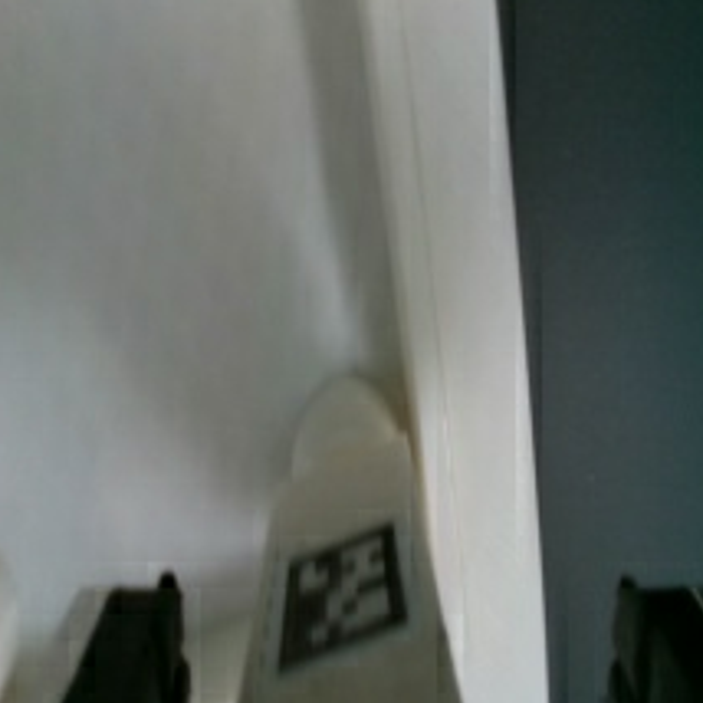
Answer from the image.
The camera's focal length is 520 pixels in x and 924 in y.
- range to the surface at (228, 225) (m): 0.139
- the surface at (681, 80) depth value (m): 0.145
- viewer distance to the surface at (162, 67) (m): 0.132
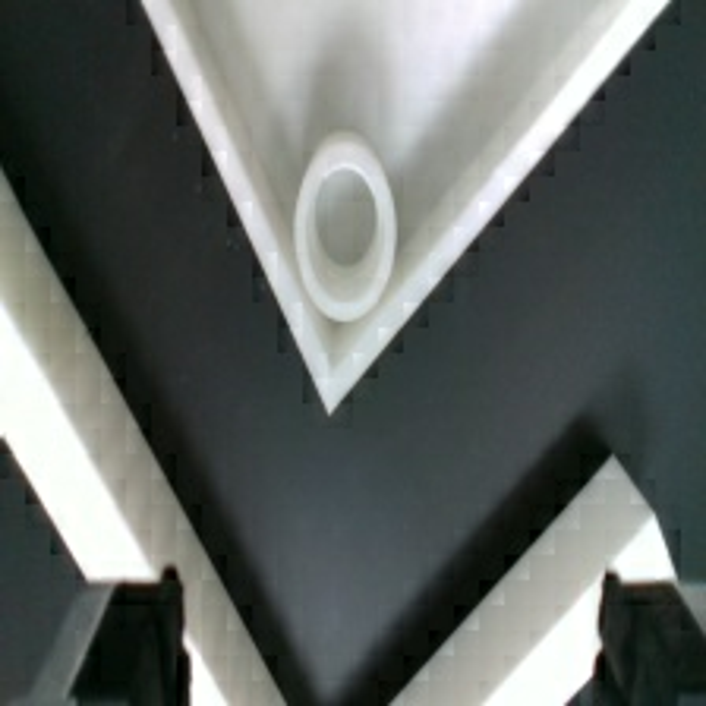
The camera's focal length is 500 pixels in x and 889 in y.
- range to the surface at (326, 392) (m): 0.166
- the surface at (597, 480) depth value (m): 0.204
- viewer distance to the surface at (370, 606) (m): 0.216
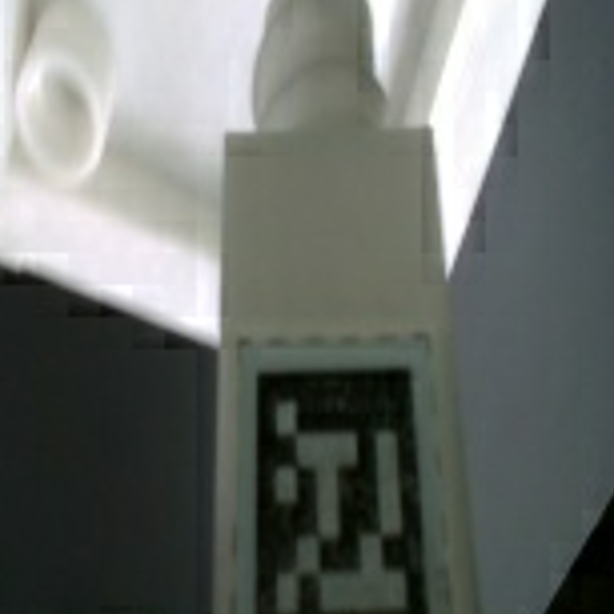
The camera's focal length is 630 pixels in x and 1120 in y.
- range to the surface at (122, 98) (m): 0.267
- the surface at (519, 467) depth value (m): 0.357
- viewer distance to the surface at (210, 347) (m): 0.320
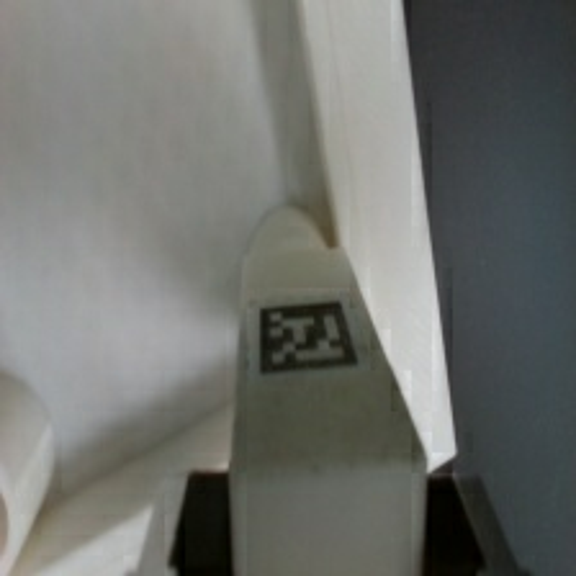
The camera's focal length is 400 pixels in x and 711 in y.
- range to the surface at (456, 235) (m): 0.157
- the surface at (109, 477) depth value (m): 0.159
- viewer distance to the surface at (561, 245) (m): 0.160
